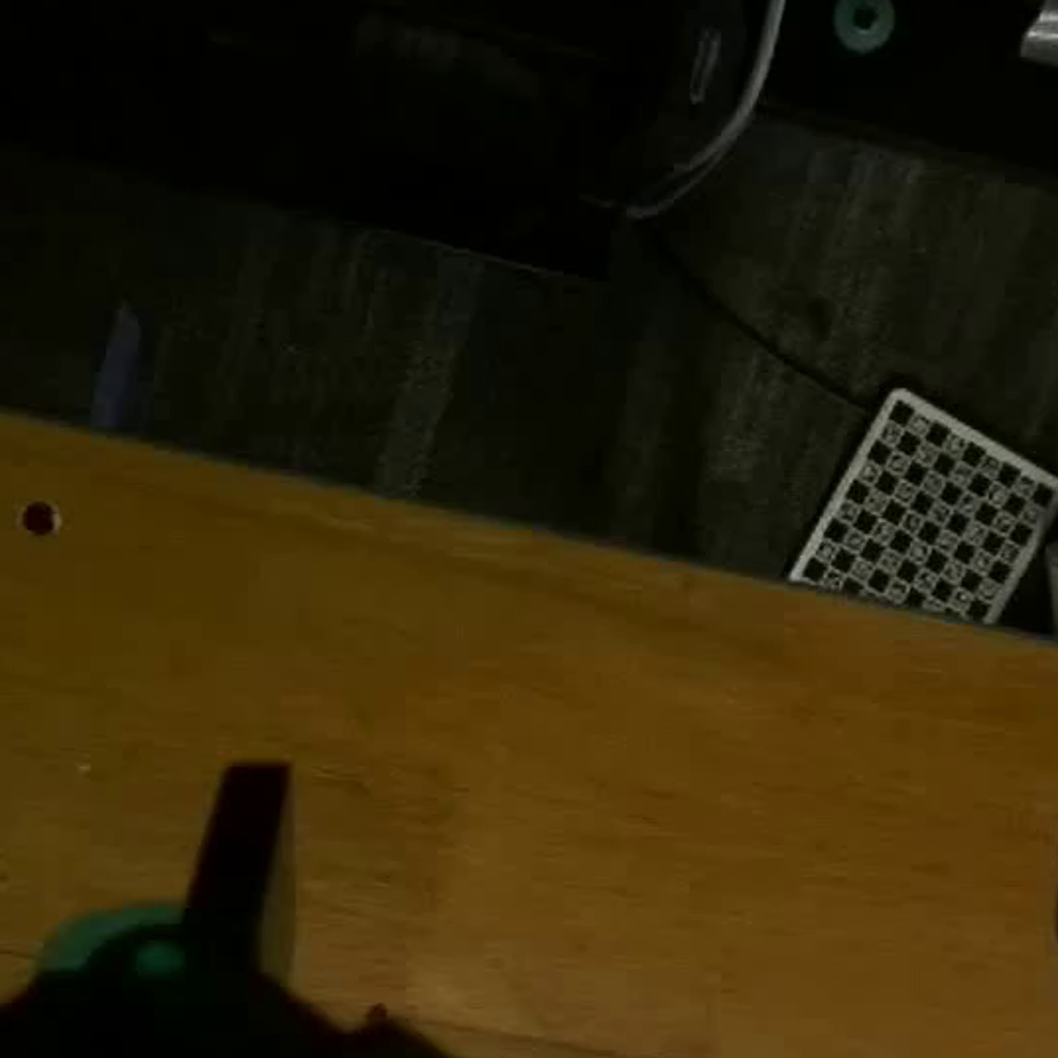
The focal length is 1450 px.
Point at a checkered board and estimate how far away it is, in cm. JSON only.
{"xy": [944, 503], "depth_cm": 140.5}
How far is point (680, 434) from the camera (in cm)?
138.1
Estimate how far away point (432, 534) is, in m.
0.393
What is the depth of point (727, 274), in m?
1.362
